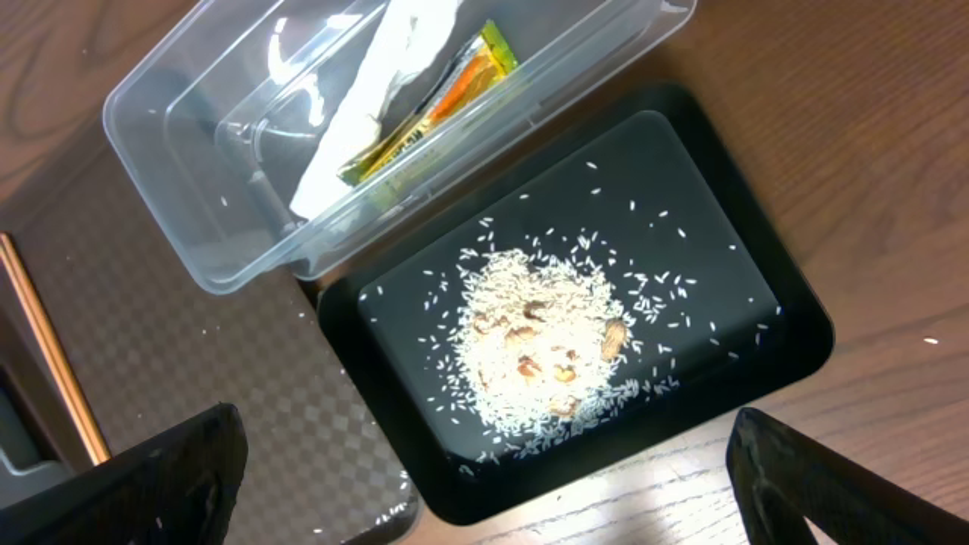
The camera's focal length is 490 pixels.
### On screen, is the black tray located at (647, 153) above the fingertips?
Yes.

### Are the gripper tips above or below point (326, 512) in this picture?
Above.

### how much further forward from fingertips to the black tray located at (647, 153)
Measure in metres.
Roughly 0.237 m.

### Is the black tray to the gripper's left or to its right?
Right.

